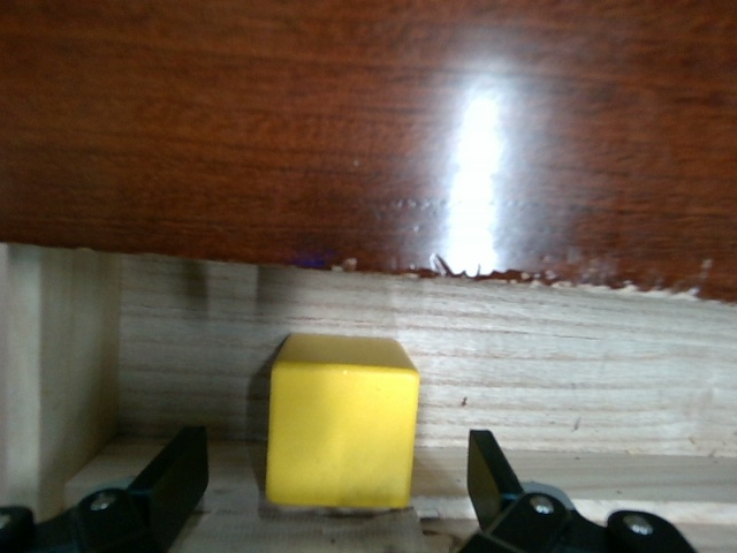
Question: Depth estimate for the yellow block at (x=342, y=421), please. Use m. Return JSON.
Answer: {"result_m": 0.151}

Question: Depth estimate for the point at (x=172, y=330), please. Use m. Return JSON.
Answer: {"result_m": 0.188}

Question: Depth estimate for the point at (x=327, y=116), please. Use m. Return JSON.
Answer: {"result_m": 0.105}

Question: Depth estimate for the point at (x=445, y=68), please. Use m. Return JSON.
Answer: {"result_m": 0.106}

Question: Depth estimate for the point at (x=544, y=343), please. Use m. Return JSON.
Answer: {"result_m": 0.204}

Question: Depth estimate for the point at (x=387, y=461), please. Use m. Return JSON.
Answer: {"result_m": 0.153}

